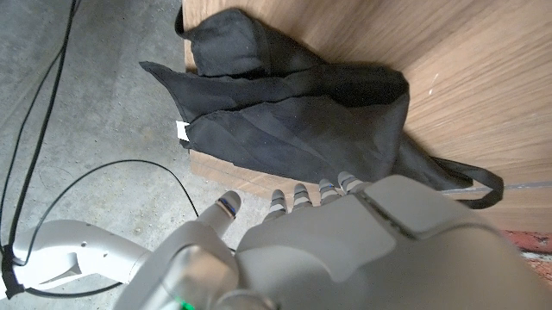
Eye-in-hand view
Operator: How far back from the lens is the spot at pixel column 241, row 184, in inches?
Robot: About 30.5 inches.
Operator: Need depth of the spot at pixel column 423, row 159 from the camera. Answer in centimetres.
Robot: About 25.0 centimetres.
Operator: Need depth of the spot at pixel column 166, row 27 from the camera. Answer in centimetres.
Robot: About 92.1 centimetres.
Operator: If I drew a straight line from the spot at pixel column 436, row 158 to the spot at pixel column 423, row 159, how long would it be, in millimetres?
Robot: About 33 millimetres.
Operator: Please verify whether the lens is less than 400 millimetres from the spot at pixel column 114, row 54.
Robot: No.
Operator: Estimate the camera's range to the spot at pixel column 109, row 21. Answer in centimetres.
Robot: About 83.4 centimetres.
